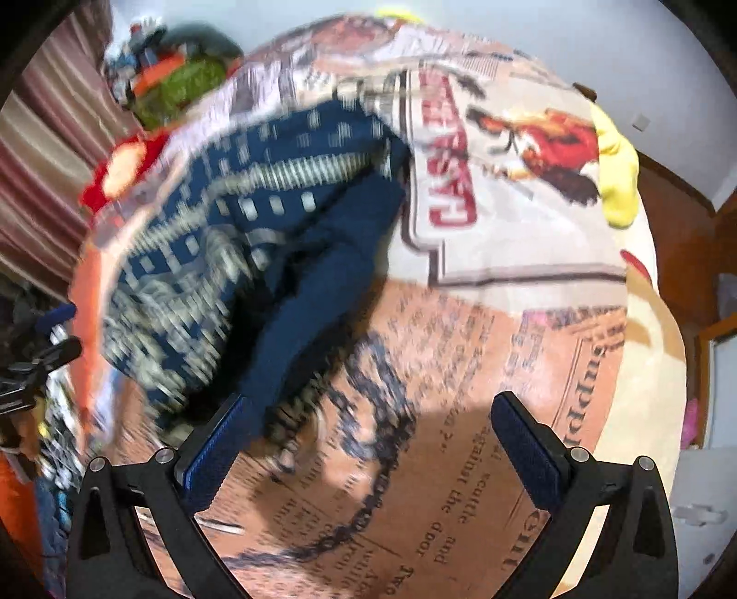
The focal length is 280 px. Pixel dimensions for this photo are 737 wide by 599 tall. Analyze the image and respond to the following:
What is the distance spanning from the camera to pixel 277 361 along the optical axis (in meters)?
0.14

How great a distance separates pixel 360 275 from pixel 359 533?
0.15 m

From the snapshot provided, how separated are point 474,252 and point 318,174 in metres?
0.12

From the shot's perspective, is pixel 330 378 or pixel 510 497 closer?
pixel 510 497

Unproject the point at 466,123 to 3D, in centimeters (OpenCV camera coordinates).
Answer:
(9.2, -18.0, 21.5)

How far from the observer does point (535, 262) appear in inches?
6.55

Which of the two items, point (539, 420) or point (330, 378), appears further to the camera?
point (330, 378)

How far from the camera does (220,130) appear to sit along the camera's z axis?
392 millimetres

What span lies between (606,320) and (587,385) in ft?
0.14

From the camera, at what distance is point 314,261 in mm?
165

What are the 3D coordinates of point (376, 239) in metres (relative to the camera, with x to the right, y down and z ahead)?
(0.004, -0.048, 0.183)

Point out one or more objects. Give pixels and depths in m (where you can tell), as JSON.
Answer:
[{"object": "yellow plush", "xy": [617, 171]}, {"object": "sheet", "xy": [461, 415], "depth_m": 0.147}]

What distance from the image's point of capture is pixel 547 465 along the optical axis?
0.203 feet

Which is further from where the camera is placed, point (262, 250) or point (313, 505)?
point (262, 250)

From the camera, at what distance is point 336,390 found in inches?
6.66

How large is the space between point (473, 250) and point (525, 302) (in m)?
0.05

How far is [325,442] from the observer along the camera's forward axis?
0.15 metres

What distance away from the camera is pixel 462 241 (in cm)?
19.2
